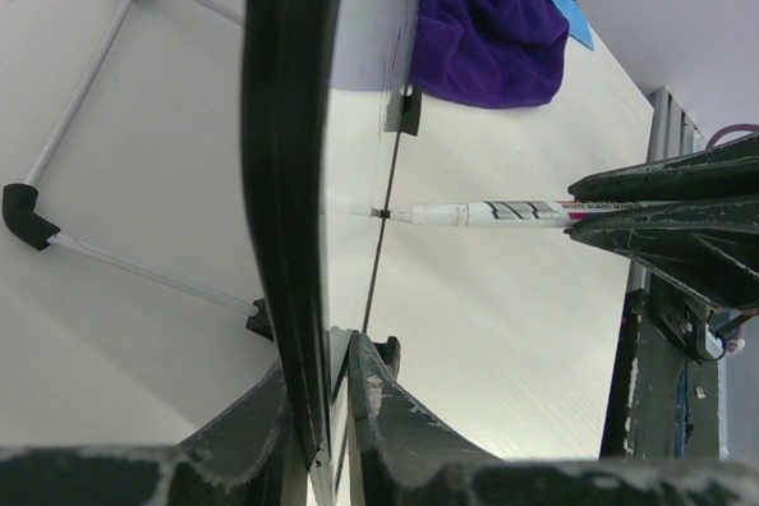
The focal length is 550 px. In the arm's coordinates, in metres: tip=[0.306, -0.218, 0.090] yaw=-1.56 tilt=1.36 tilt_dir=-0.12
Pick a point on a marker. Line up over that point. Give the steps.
Marker: at (553, 215)
Where the gripper would land: (212, 406)
Error right in the image ≈ 0.086 m
Error up in the image ≈ 0.059 m
Image right, in the arm's axes = (cos(yaw), sin(yaw)) = (cos(-1.56), sin(-1.56)) = (0.011, -1.000)
Image up, in the arm's axes = (-sin(yaw), cos(yaw)) = (1.000, 0.011)
Move = error right · image right + error up · image up = 0.086 · (0.011, -1.000) + 0.059 · (1.000, 0.011) = (0.060, -0.085) m
Goal = tip + move = (0.306, -0.218) + (0.060, -0.085) = (0.366, -0.303) m
Length of the move = √(0.060² + (-0.085)²) = 0.104 m
Lined up before the move (within 0.02 m)? 0.104 ≥ 0.02, so no
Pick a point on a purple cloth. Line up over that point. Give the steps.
Purple cloth: at (493, 27)
Where the gripper would land: (212, 406)
Error right in the image ≈ 0.190 m
Error up in the image ≈ 0.306 m
Image right, in the arm's axes = (cos(yaw), sin(yaw)) = (cos(-1.56), sin(-1.56)) = (0.011, -1.000)
Image up, in the arm's axes = (-sin(yaw), cos(yaw)) = (1.000, 0.011)
Move = error right · image right + error up · image up = 0.190 · (0.011, -1.000) + 0.306 · (1.000, 0.011) = (0.308, -0.187) m
Goal = tip + move = (0.306, -0.218) + (0.308, -0.187) = (0.614, -0.405) m
Length of the move = √(0.308² + (-0.187)²) = 0.360 m
Lined up before the move (within 0.02 m)? 0.360 ≥ 0.02, so no
